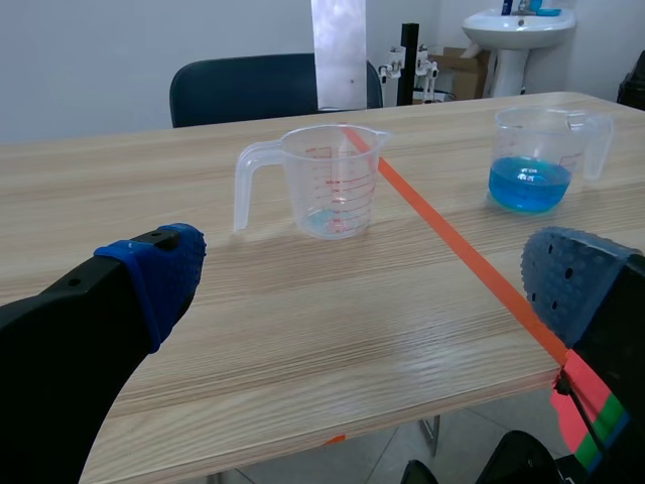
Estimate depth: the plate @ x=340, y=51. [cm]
That's 33.7 cm.
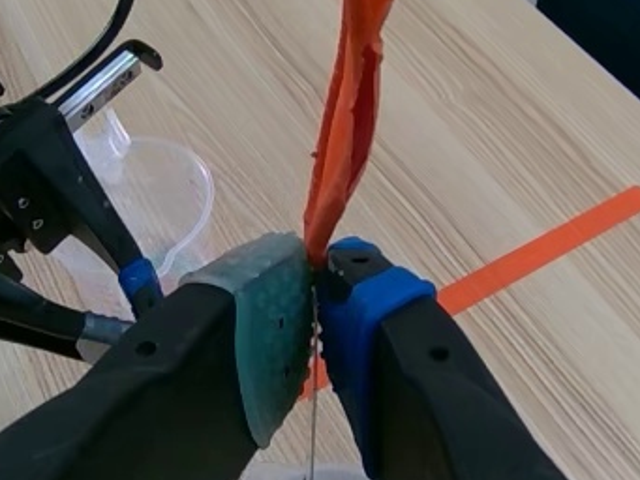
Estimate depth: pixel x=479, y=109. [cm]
That's 56.8 cm.
